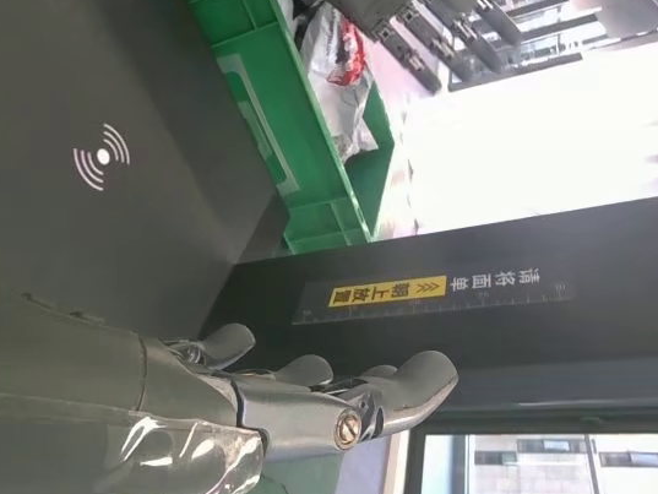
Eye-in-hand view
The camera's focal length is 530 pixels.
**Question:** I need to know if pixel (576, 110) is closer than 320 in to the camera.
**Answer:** Yes.

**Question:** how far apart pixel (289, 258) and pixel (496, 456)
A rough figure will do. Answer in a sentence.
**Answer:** My estimate is 117 in.

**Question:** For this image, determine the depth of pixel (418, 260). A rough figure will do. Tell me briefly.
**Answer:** About 17 in.

